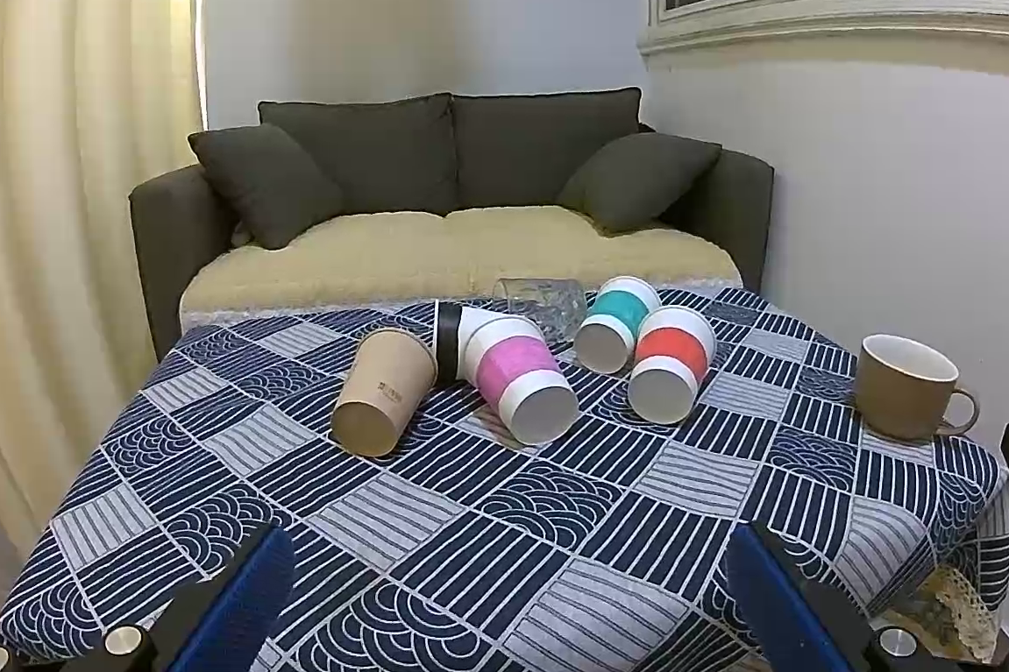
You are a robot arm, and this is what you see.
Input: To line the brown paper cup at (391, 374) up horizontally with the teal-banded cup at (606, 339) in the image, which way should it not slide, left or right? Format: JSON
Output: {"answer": "left"}
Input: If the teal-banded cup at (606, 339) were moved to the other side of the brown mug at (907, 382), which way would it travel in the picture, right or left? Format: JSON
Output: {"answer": "right"}
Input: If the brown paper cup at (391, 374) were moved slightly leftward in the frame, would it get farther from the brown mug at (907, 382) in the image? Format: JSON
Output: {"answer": "yes"}
